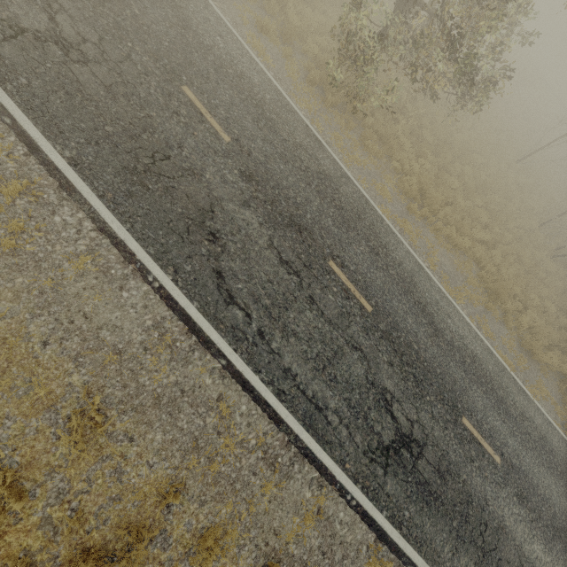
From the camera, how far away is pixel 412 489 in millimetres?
6457

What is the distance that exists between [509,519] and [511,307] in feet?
25.5

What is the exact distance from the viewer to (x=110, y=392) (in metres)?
4.55

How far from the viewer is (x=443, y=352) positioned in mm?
8672

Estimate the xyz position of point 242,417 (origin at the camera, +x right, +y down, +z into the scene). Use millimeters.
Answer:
(-783, 2552, 5391)

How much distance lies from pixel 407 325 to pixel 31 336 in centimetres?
844

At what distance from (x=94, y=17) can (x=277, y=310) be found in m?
8.08

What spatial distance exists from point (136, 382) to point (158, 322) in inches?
41.6

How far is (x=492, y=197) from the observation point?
1564 centimetres

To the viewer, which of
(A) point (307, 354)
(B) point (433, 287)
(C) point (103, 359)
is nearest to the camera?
(C) point (103, 359)

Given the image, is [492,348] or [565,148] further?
[565,148]

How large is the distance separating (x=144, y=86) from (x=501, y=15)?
9.28 m

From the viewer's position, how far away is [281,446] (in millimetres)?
5543

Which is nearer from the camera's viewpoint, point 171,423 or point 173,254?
point 171,423

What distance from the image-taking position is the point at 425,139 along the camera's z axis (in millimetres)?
14195

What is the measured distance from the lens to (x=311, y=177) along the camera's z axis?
852 centimetres

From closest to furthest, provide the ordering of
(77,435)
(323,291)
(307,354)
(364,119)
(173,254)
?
(77,435), (173,254), (307,354), (323,291), (364,119)

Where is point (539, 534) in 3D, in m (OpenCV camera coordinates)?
(7.17, 7.02, 7.93)

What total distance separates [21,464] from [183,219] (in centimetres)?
460

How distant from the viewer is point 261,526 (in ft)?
16.2

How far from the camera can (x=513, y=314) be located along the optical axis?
12.5 m

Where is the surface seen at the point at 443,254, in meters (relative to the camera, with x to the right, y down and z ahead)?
(6.38, -1.15, 11.31)

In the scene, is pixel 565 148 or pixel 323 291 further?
pixel 565 148
